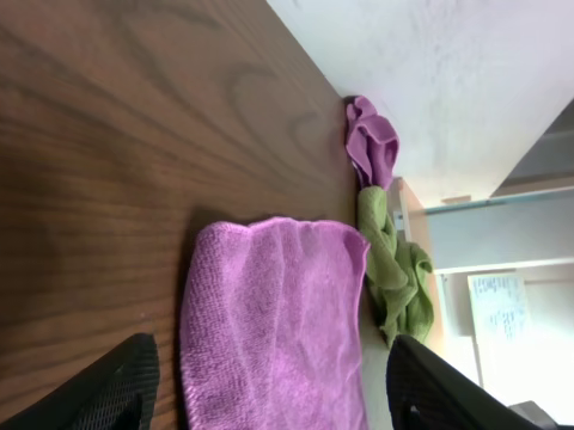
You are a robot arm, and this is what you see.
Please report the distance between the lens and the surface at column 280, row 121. 312 millimetres.
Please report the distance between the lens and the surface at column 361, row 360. 441 millimetres.
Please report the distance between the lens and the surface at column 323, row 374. 305 millimetres.
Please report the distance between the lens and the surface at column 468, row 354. 3095 millimetres.
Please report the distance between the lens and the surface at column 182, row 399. 156 millimetres.
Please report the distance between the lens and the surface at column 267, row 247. 231 millimetres.
